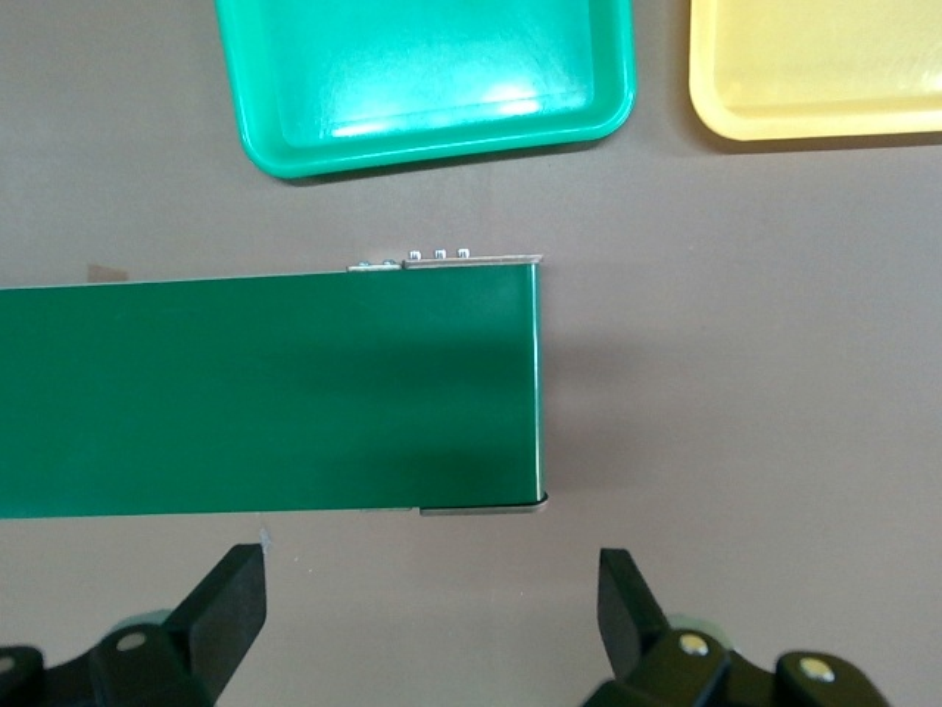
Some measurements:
* **the yellow tray at <780, 67> left/right of gripper:** Right
* **the green tray at <345, 84> left/right of gripper:** Left
* **fingertips to the yellow tray at <780, 67> along approach axis:** 228 mm
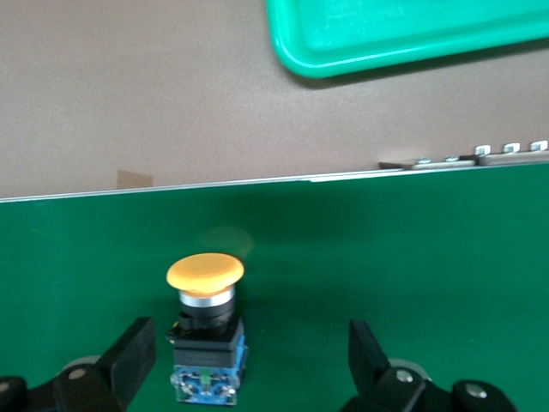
* **the green tray at <322, 39> left/right of gripper:** Right
* **the yellow button at <204, 274> left/right of gripper:** Left
* **fingertips to the green tray at <322, 39> along approach axis:** 86 mm
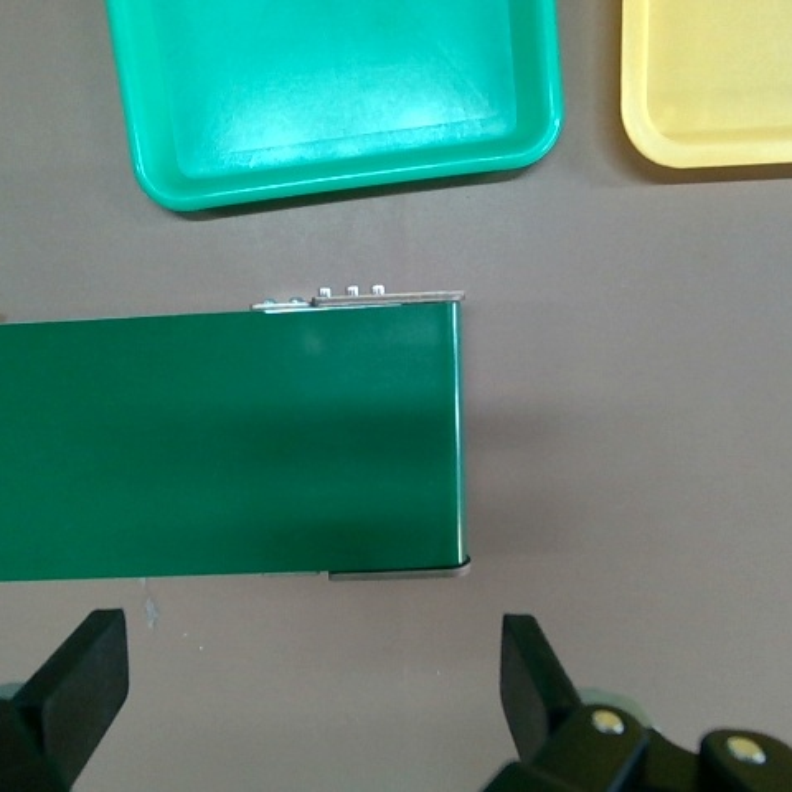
* **the green tray at <256, 99> left/right of gripper:** Left
* **the yellow tray at <730, 81> left/right of gripper:** Right
* **fingertips to the green tray at <256, 99> along approach axis:** 253 mm
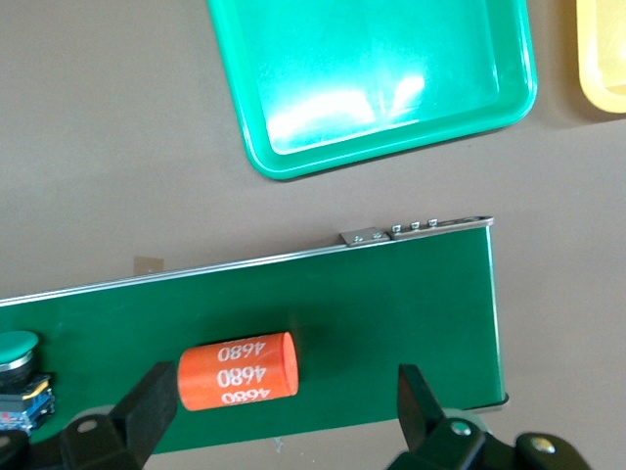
* **the yellow tray at <601, 17> left/right of gripper:** Right
* **the green tray at <344, 82> left/right of gripper:** Right
* **fingertips to the yellow tray at <601, 17> along approach axis:** 186 mm
